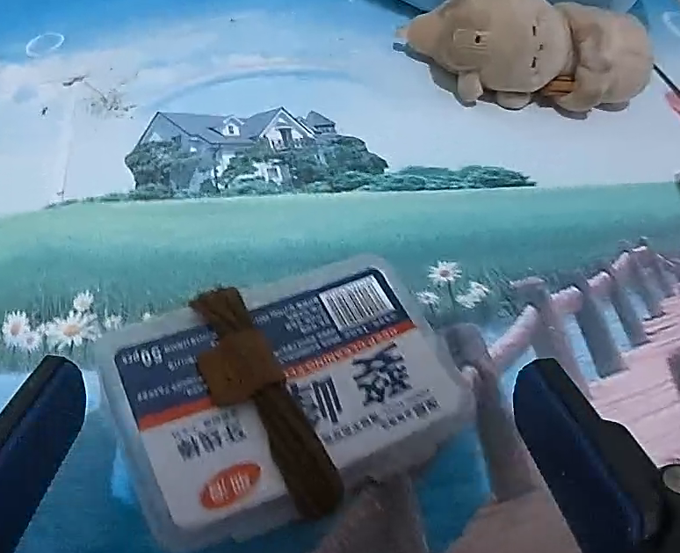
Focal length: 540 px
How far is the spot at [141, 115] from me, looking through this camera (metres)? 0.201 meters
How far from the camera would you say the spot at [480, 171] is (metres)? 0.200 meters
Could you estimate how far the spot at [3, 130] is from the camera (metres)? 0.190 meters
Can you tell me which is farther away, the spot at [637, 424] or the spot at [270, 302]? the spot at [637, 424]
Estimate depth: the spot at [494, 141]. I need it in metres. 0.210 meters
Work out how far the spot at [12, 328] is from the camera's viewpoint. I need it in metres. 0.145 meters
